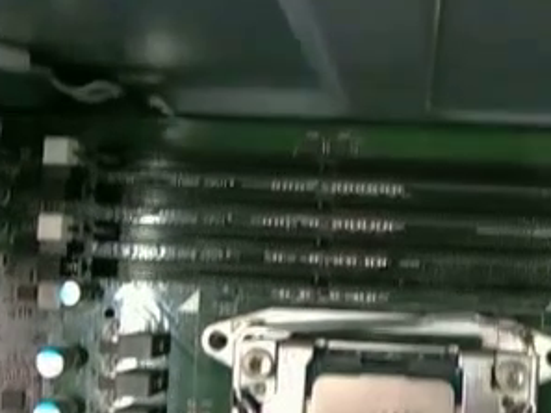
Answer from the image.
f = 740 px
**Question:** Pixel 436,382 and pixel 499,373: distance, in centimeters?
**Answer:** 1.7 centimeters

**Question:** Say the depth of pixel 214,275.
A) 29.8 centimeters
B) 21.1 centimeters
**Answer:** B

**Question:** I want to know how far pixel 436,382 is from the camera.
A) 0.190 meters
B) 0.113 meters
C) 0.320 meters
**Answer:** A

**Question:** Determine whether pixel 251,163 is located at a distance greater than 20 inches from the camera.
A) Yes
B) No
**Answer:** B

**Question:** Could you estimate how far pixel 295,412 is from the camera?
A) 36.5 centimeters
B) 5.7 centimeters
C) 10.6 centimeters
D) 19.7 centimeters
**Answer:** D

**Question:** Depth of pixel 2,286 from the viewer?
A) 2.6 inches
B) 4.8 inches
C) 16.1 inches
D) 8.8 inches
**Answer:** D

